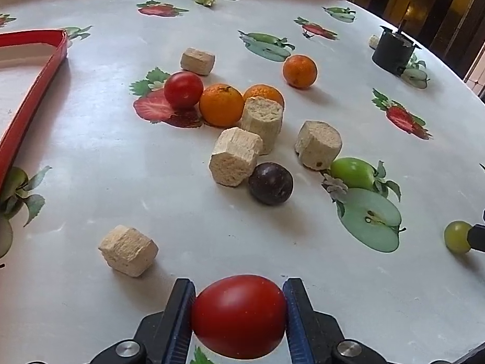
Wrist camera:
Q: With the camera turning leftward, would whatever is at the centre of the current view leave the shot later or earlier than the green fruit at pixel (456,236)?
A: later
Q: From the camera's view, which side of the dark plum faces away from the green fruit at pixel (456,236), right or left, so a sideways reach there won't hit the green fruit at pixel (456,236)?
A: left
Q: If a radar at the camera scanned the scene, which of the dark plum or the red tomato at pixel (239,315) would give the longer echo delay?
A: the dark plum
Q: For a time-of-flight sensor at the lens, would the red tomato at pixel (239,315) or the green fruit at pixel (456,236) return its echo earlier? Answer the red tomato at pixel (239,315) or the green fruit at pixel (456,236).
A: the red tomato
